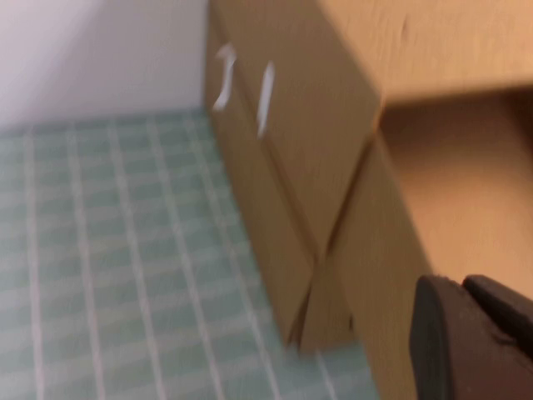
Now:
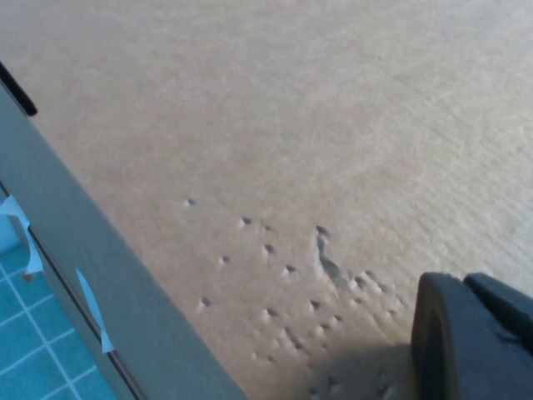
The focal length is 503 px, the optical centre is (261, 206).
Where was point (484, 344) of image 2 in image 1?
on the gripper
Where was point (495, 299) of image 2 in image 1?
on the gripper
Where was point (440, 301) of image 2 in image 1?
on the gripper
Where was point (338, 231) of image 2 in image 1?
[426, 31]
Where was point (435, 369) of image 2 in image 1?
on the gripper
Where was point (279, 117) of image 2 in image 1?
out of view
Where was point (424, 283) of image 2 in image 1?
on the gripper
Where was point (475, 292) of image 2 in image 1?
on the gripper
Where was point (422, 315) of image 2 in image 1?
on the gripper
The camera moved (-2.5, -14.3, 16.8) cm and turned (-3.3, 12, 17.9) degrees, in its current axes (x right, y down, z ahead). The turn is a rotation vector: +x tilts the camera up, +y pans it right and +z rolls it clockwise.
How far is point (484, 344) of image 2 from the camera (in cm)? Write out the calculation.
Match in image 1: it moves with the camera, so can't triangulate
Estimated depth ≈ 8.5 cm
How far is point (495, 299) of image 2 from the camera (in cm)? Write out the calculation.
Match in image 1: it moves with the camera, so can't triangulate
Estimated depth ≈ 9.9 cm
